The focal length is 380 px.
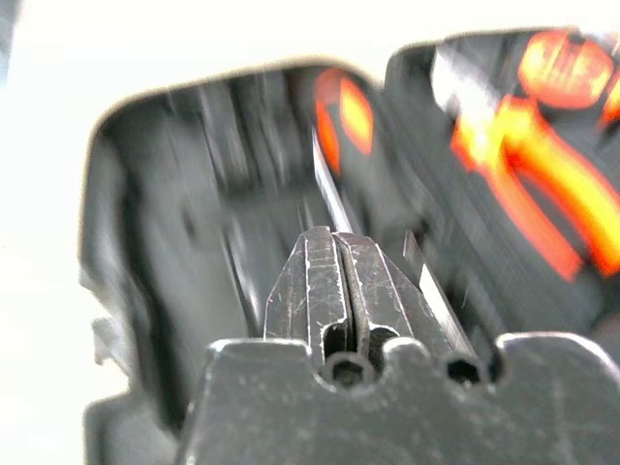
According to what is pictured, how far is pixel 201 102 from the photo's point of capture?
0.628 feet

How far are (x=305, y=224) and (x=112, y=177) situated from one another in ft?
0.283

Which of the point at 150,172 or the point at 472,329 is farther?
the point at 150,172

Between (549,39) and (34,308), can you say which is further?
(549,39)

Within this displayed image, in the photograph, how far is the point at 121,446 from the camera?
113 mm

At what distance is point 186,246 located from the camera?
165 millimetres

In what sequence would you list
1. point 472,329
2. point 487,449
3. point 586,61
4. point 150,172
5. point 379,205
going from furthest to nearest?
point 586,61
point 150,172
point 379,205
point 472,329
point 487,449

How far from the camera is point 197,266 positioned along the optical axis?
0.527ft

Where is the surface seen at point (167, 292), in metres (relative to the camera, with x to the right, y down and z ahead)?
(-0.055, 0.025, 0.152)

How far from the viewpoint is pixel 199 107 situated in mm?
191

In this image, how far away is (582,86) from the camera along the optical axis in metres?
0.202

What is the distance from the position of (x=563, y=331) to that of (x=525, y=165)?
0.086 m

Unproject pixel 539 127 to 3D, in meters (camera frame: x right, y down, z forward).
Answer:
(0.116, -0.051, 0.192)

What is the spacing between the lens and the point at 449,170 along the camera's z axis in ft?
0.557

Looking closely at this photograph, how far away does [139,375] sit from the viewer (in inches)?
4.82

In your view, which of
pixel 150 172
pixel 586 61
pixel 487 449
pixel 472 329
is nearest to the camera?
pixel 487 449

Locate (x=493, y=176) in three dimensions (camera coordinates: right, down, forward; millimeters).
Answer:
(84, -24, 173)

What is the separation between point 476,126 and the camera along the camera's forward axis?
0.621 feet

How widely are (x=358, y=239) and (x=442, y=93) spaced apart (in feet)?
0.500

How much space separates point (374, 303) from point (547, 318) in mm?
95

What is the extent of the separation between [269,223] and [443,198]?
0.237 feet

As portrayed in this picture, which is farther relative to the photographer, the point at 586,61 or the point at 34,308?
the point at 586,61

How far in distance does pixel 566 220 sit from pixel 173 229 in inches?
6.77
